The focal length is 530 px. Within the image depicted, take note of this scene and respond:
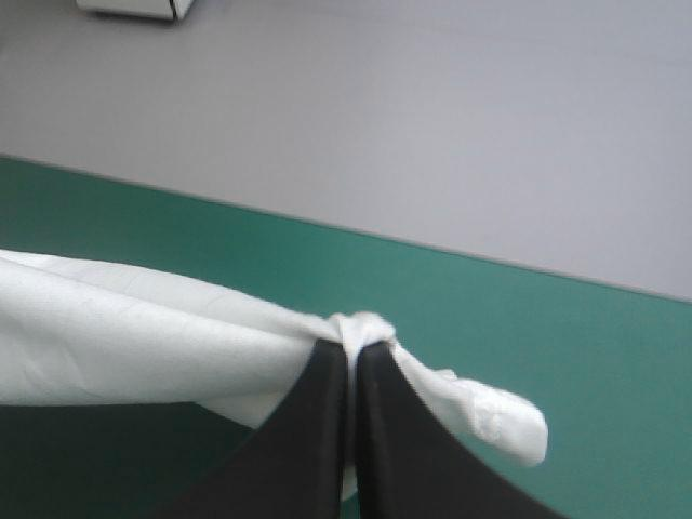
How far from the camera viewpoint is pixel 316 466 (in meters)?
0.07

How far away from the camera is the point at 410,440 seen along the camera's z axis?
78mm

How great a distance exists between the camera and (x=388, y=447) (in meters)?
0.08

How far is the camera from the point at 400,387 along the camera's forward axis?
94mm

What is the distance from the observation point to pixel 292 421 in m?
0.08

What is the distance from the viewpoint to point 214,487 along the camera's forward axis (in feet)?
0.21

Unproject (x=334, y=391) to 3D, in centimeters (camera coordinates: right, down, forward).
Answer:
(-0.2, 2.7, 9.2)

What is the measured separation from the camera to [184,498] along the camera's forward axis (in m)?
0.06

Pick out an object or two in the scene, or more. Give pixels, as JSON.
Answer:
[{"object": "T-shirt", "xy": [131, 335]}]

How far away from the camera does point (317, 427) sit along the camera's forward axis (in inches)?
3.18

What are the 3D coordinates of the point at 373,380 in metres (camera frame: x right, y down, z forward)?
(0.005, 0.026, 0.096)
